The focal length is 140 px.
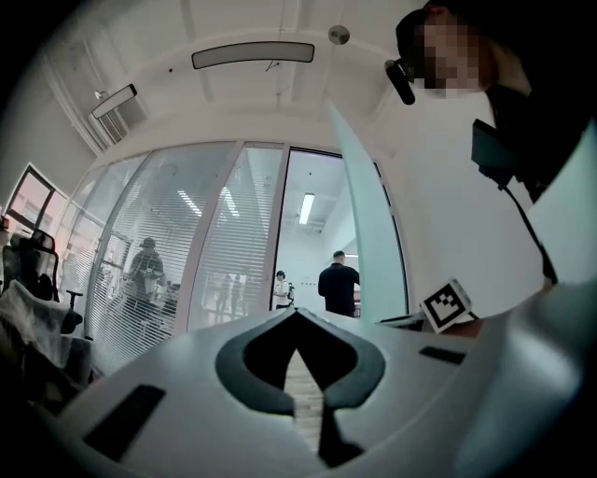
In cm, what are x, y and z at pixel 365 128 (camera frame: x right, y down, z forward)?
(93.3, -153.7, 156.4)

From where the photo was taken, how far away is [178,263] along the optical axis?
27.56 inches

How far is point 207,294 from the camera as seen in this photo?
26.27 inches

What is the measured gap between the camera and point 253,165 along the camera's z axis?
3.416 ft

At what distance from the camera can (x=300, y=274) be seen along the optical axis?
3.682 m

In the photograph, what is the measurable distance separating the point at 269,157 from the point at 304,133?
0.567 m

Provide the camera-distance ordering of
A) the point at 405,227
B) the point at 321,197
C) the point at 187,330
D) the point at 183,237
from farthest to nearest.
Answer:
the point at 321,197
the point at 405,227
the point at 183,237
the point at 187,330

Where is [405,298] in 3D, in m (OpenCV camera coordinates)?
(0.722, 0.407, 0.775)

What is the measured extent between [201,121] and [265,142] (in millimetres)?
1111

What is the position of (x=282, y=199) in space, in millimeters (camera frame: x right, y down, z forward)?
(-111, -266, 939)

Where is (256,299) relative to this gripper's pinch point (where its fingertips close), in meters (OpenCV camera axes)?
(-0.226, 0.269, 0.583)

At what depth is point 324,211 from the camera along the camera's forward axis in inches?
160.61

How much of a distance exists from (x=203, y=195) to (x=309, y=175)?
2621mm

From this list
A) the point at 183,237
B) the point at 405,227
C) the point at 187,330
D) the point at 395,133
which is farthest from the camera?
the point at 395,133

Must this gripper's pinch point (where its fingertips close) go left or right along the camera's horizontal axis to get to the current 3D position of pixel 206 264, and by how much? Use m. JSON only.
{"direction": "left", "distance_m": 0.539}

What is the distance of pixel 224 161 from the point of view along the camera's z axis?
40.45 inches

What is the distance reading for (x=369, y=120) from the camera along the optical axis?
173.2 centimetres

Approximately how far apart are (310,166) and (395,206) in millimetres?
2286

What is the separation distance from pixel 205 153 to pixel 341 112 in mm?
2039

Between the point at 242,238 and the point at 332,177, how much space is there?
289.4cm

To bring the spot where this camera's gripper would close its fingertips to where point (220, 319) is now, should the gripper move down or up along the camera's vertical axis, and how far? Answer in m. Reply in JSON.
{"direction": "down", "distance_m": 0.380}

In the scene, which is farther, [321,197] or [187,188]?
[321,197]

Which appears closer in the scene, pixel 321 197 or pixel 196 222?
pixel 196 222

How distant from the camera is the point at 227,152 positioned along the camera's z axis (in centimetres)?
107.2

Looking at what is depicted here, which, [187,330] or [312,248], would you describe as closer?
[187,330]

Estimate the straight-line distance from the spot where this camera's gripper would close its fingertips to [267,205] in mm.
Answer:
869

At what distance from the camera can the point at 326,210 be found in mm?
4027
